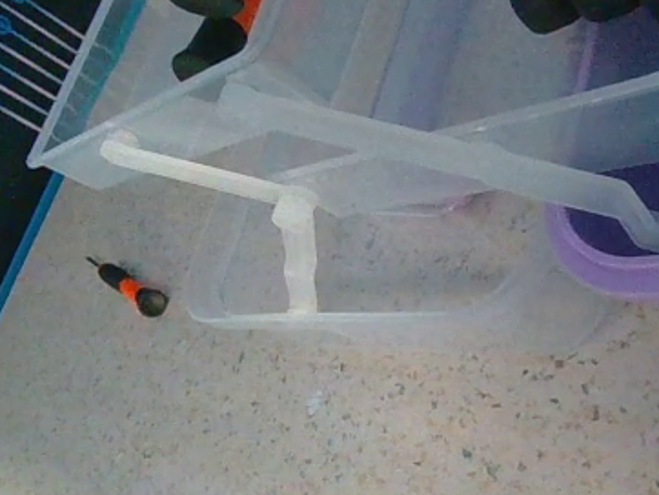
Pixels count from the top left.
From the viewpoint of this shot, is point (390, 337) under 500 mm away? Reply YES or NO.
YES.

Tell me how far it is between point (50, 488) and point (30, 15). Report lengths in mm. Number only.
508

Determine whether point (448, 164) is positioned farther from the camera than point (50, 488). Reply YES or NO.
NO.

